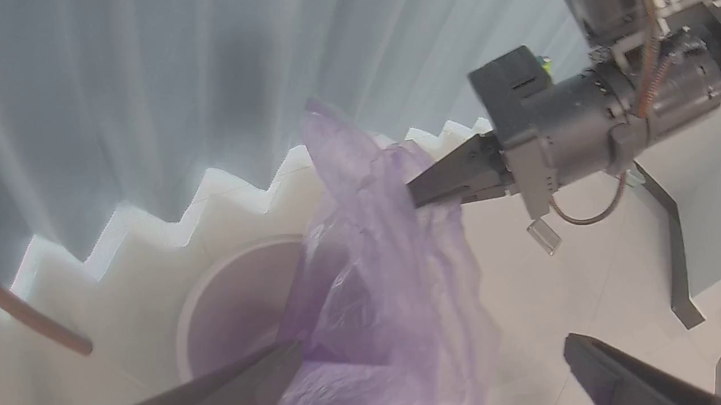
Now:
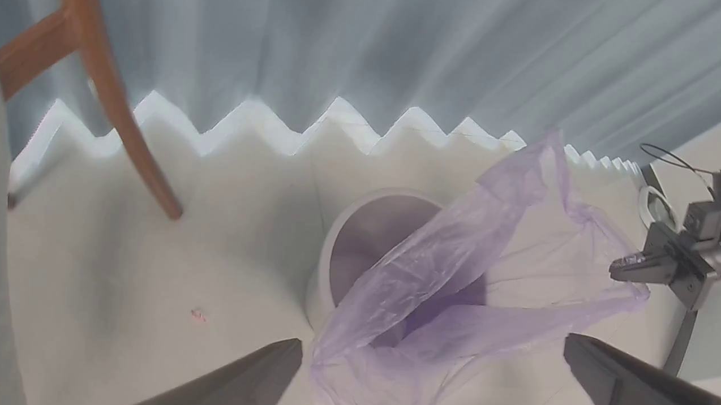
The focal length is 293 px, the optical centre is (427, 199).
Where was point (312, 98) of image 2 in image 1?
[167, 180]
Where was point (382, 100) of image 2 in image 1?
[248, 152]
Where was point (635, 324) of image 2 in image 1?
[626, 263]
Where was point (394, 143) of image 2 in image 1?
[287, 190]
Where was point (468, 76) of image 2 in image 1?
[331, 91]
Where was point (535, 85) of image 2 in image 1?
[409, 71]
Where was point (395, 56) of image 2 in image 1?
[236, 101]
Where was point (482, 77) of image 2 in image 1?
[345, 86]
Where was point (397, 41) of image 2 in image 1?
[230, 85]
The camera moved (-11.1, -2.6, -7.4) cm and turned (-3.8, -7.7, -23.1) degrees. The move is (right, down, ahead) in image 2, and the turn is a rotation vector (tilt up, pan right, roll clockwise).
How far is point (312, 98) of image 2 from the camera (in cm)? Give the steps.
Same point in image 1: (167, 180)
Lens distortion: too large to triangulate
Depth by eye ≈ 50.1 cm
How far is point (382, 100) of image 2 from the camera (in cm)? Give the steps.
Same point in image 1: (248, 152)
Lens distortion: too large to triangulate
Depth by eye ≈ 61.9 cm
